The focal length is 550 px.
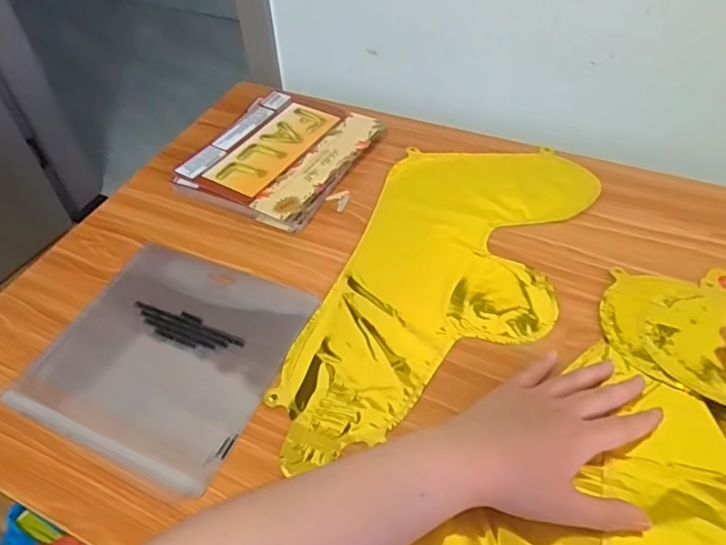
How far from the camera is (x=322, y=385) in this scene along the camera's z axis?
1.449ft

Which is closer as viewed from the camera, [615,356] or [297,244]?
[615,356]

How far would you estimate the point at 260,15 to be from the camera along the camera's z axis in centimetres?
84.7

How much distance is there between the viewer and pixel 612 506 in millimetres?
360

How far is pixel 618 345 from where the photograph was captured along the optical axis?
456 mm

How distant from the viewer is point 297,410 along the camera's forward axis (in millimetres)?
426

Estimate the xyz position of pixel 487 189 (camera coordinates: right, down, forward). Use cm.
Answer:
(13.0, -8.7, 58.0)

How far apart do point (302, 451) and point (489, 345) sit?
178 mm

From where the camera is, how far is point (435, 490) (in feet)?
1.12

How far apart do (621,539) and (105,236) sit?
0.52m

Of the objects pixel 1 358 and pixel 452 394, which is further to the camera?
pixel 1 358

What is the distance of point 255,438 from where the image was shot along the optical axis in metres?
0.41

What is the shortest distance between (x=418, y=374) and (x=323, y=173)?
254 mm

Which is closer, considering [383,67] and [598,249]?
[598,249]

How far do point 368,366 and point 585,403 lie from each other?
0.17 metres

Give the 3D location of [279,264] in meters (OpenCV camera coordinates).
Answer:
(-0.082, -0.008, 0.538)

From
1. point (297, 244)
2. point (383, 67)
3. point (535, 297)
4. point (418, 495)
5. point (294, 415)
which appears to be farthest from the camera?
point (383, 67)

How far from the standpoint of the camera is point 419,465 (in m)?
0.35

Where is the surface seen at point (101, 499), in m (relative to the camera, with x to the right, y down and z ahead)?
(-0.184, 0.159, 0.380)

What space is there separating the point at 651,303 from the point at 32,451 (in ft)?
1.69

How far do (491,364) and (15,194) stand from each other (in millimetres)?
1198

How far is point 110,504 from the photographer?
37.7 centimetres

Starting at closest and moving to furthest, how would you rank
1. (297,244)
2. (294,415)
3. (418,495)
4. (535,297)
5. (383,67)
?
(418,495)
(294,415)
(535,297)
(297,244)
(383,67)
